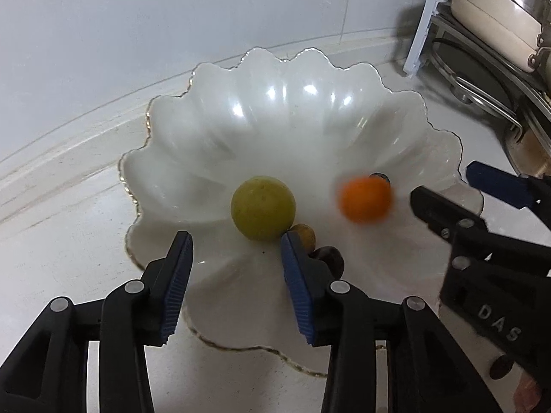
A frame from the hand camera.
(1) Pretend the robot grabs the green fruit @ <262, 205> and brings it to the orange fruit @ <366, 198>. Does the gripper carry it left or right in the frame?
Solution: right
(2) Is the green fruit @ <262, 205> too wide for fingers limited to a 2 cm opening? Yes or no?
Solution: yes
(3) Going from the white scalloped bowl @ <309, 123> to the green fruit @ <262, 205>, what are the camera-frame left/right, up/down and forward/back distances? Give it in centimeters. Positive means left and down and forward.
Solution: (+6.1, +7.5, -9.6)
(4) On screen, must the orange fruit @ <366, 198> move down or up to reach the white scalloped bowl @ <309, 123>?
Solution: up
